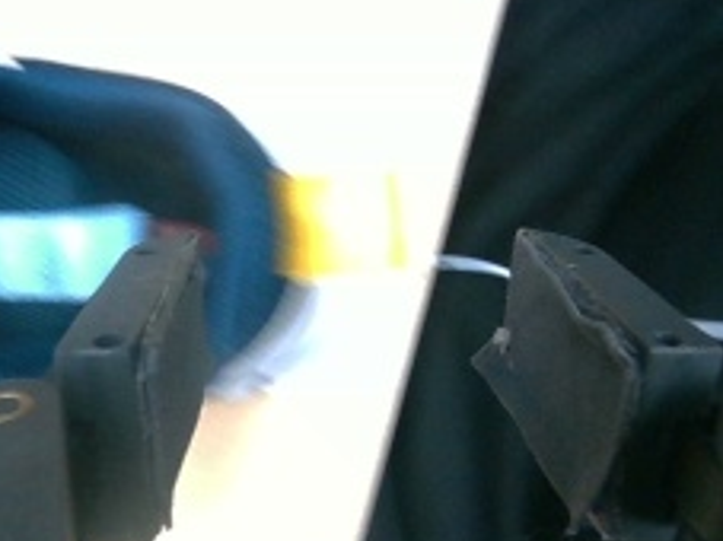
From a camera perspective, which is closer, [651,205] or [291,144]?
[291,144]

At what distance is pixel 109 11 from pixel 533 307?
176 mm

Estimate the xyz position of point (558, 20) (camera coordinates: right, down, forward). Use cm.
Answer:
(6.8, -8.7, 25.0)

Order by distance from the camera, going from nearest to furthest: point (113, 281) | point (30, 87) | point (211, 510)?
point (113, 281) → point (30, 87) → point (211, 510)

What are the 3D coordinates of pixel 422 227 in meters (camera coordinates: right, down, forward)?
(0.019, -0.014, 0.228)

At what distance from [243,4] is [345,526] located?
0.560 feet

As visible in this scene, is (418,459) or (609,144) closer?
(418,459)

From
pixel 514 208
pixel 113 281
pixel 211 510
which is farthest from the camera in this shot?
pixel 514 208

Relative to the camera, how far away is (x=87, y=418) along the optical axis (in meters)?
0.08

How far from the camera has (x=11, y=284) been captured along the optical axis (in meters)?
0.18

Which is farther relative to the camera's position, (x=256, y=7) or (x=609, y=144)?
(x=609, y=144)

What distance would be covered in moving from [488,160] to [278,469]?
0.403ft

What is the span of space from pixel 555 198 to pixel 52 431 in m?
0.20

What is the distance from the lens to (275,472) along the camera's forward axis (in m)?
0.22

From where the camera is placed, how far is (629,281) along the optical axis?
0.10 metres

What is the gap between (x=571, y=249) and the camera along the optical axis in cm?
10.5

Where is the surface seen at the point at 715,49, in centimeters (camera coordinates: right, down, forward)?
(12.2, -7.7, 25.3)

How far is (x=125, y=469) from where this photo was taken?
79 mm

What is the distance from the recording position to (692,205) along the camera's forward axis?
0.24 m

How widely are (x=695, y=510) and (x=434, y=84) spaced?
17.6 cm

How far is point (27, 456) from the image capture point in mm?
63

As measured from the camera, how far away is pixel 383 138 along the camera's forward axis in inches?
8.95

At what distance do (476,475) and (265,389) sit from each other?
0.242 feet
